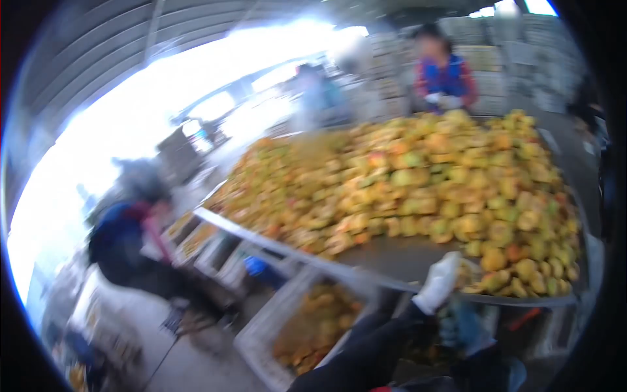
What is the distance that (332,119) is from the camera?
180.3cm

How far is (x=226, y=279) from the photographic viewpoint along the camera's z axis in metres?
1.11

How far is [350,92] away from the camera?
2043 mm

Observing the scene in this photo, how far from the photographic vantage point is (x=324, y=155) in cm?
103.7

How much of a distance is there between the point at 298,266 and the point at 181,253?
3.709 ft

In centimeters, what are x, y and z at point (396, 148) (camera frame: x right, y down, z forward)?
(29.3, -15.3, 61.3)

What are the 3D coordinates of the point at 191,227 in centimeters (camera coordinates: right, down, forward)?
(-115.3, 32.4, 170.1)

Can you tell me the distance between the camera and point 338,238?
2.152 ft

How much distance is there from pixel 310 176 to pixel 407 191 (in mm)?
501

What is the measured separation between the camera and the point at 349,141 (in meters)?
1.12

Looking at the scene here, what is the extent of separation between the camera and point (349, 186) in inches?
30.06

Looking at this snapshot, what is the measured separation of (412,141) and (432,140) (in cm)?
7.1

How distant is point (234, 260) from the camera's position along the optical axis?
109.1 cm

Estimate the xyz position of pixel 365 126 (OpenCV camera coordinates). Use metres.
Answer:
(0.382, -0.454, 1.259)

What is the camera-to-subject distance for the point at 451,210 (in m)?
0.48
